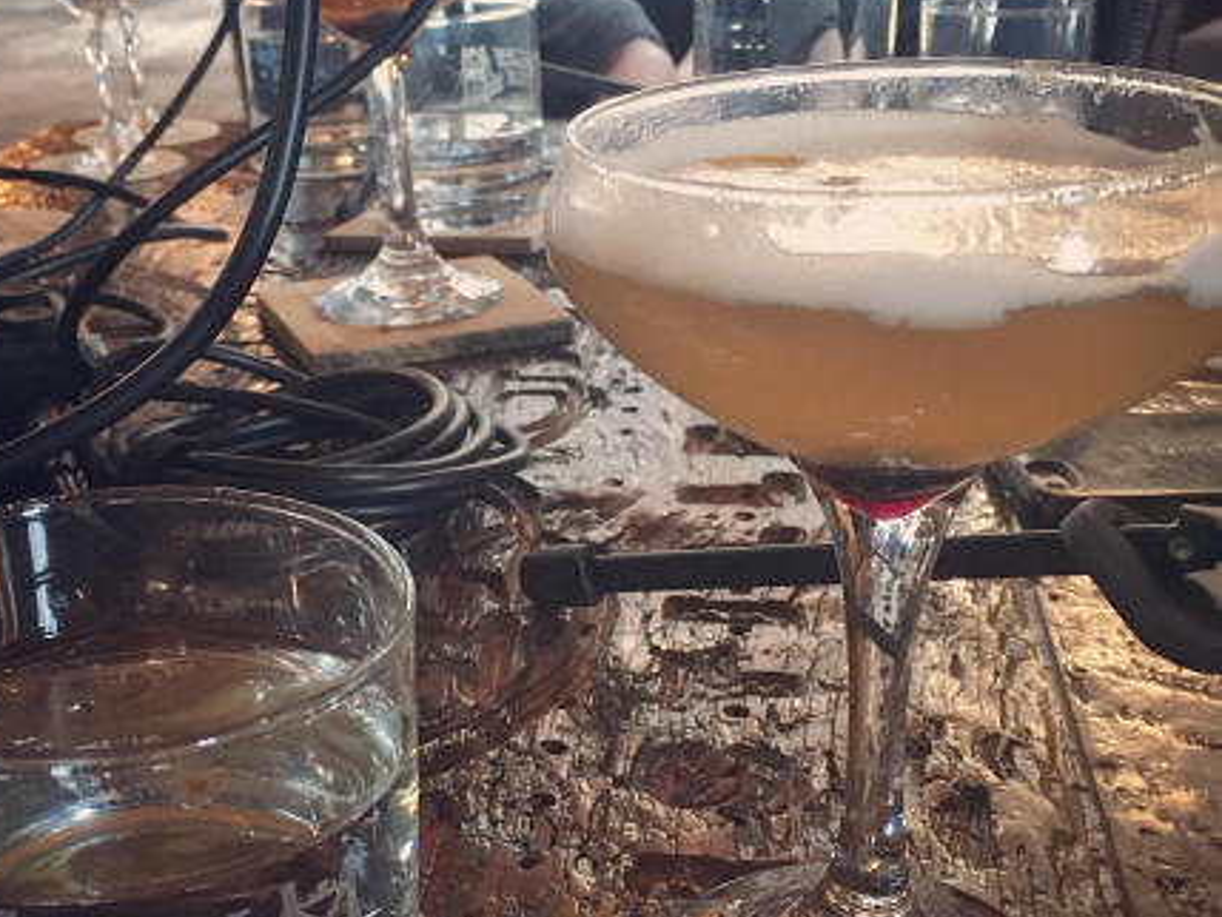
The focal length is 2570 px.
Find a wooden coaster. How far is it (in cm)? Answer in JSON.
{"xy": [411, 343], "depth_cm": 90.0}
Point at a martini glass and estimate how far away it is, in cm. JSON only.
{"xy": [366, 7], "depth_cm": 100.2}
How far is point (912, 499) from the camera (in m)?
0.608
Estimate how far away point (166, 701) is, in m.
0.574
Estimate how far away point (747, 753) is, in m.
0.662
